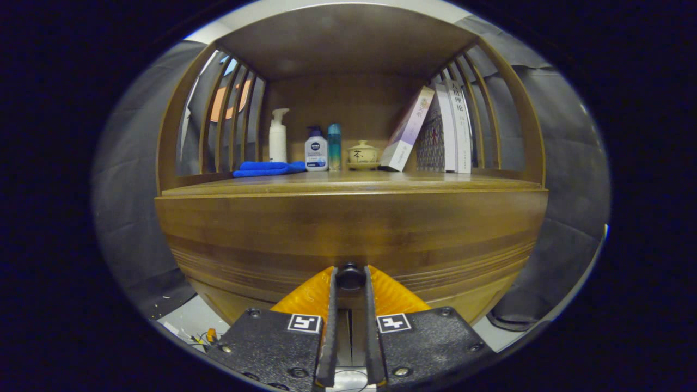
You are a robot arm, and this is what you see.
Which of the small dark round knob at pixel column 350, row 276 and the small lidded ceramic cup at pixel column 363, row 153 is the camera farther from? The small lidded ceramic cup.
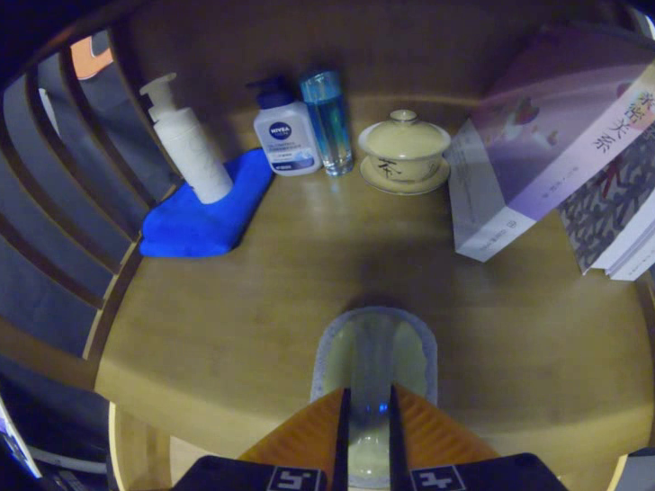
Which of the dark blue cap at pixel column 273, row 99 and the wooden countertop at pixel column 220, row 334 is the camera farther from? The dark blue cap.
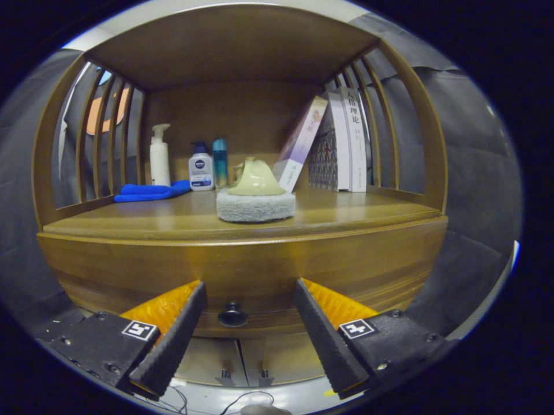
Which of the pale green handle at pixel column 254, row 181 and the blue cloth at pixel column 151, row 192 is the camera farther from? The blue cloth.
